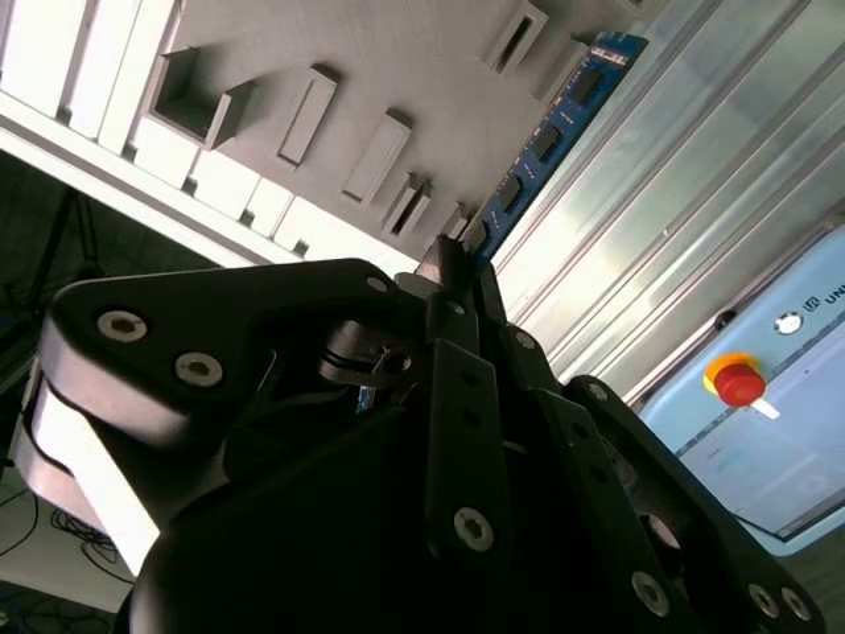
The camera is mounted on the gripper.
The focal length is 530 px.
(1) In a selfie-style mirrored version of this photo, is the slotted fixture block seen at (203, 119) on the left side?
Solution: No.
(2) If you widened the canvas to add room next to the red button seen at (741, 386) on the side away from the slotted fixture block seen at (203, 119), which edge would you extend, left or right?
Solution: Right.
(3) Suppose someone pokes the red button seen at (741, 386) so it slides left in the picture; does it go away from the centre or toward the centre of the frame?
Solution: Toward the centre.
